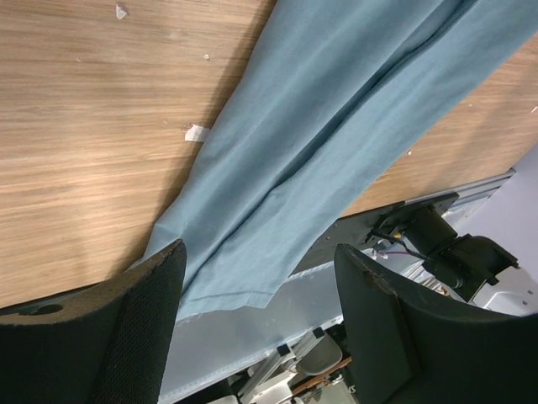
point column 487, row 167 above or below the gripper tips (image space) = Above.
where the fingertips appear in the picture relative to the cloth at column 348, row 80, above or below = Below.
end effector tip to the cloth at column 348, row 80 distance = 12.8 cm.
